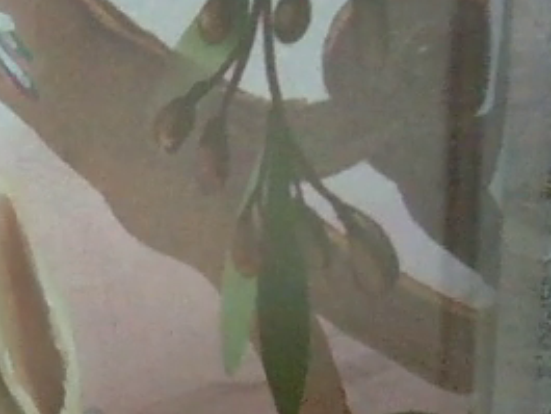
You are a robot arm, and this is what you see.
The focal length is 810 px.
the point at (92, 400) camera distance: 0.078 m
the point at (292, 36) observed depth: 0.066 m
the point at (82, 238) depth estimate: 0.076 m
